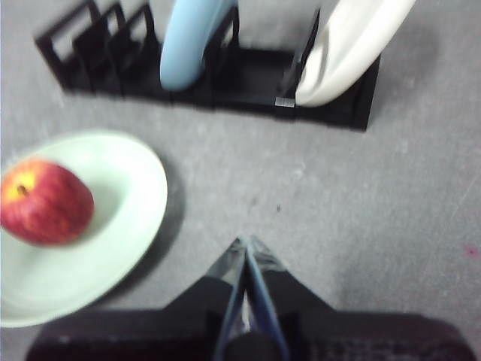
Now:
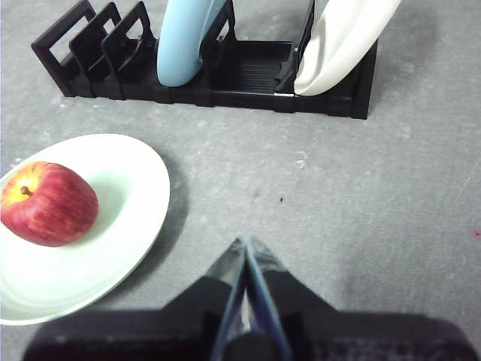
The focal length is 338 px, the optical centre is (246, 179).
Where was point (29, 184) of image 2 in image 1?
[26, 184]
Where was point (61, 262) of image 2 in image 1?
[54, 262]
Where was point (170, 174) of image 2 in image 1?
[168, 178]
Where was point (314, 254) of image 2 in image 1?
[309, 265]
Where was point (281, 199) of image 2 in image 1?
[278, 208]
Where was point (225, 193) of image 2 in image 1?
[222, 200]
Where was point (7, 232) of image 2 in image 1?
[3, 232]
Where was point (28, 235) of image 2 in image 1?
[23, 235]
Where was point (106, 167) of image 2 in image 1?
[103, 168]
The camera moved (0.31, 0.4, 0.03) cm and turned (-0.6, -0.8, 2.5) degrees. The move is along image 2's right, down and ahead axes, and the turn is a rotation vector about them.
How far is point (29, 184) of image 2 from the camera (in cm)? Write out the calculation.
Match in image 1: (26, 184)
Lens distortion: small
With the camera's turn undone = (26, 184) rotated by (0.6, 0.8, -2.5) degrees = (33, 190)
Shift in y = 190 - 184 = 6 px, too small to triangulate
Depth ≈ 28.2 cm
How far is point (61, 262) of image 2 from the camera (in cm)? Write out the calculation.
Match in image 1: (54, 262)
Lens distortion: small
With the camera's turn undone = (54, 262) rotated by (0.6, 0.8, -2.5) degrees = (64, 266)
Shift in y = 266 - 262 = 4 px, too small to triangulate
Depth ≈ 31.2 cm
